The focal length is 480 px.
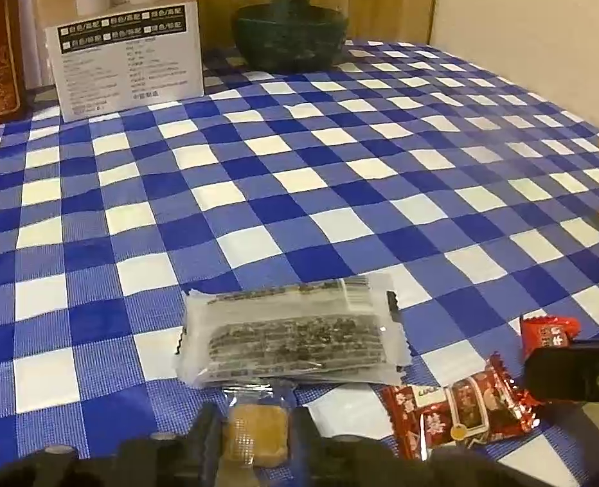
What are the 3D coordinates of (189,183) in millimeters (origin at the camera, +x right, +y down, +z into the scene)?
(-69, -39, 299)

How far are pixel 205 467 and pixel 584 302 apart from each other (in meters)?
0.225

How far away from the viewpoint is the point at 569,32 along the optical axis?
47.3cm

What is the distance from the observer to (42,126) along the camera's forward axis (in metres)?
0.374

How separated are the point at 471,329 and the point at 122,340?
6.13 inches

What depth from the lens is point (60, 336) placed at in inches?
7.42

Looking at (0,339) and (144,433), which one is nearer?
(144,433)

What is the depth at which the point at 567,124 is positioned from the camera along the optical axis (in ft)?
1.538

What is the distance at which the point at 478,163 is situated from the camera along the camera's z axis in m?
0.354

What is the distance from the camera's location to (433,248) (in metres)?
0.258

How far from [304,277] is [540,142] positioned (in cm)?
31.3

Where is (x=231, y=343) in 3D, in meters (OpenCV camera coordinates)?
(-0.026, 0.037, 0.176)

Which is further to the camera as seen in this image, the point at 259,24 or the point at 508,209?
the point at 259,24

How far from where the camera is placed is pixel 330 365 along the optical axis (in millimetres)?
170

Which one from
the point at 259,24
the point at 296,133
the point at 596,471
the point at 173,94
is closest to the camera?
the point at 596,471

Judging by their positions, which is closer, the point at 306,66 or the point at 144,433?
the point at 144,433

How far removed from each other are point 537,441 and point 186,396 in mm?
140

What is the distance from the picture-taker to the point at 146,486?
0.238 feet

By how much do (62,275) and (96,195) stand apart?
3.05 inches

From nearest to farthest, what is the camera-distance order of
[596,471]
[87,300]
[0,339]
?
[596,471]
[0,339]
[87,300]

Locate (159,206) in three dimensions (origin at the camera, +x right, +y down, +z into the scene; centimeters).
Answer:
(-8.2, -2.3, 27.5)

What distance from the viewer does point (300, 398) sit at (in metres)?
0.175

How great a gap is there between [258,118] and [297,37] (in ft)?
0.455
